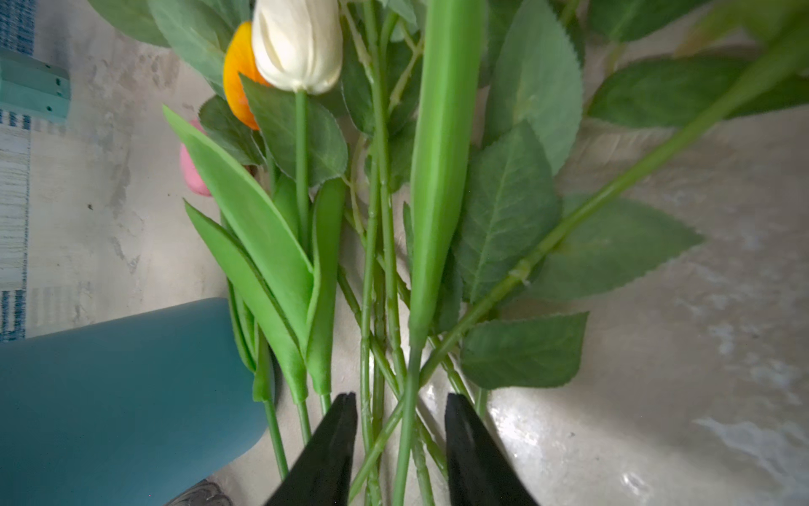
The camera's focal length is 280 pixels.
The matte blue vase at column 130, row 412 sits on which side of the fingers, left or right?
It's left for the matte blue vase at column 130, row 412.
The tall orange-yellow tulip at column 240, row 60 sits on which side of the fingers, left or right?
It's left for the tall orange-yellow tulip at column 240, row 60.
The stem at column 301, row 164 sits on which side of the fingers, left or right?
It's left for the stem at column 301, row 164.
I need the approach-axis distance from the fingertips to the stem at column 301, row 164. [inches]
Approximately 2.4 in.
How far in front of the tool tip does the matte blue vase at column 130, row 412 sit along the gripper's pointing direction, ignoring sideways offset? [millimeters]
Looks like 17 mm.
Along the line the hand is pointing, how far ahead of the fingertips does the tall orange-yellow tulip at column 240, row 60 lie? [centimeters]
Something like 8.6 cm.
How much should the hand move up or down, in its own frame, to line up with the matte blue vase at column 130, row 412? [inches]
You'd move 1.0 in down.
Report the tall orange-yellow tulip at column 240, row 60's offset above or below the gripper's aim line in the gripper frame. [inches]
Move the gripper 4.0 in up.
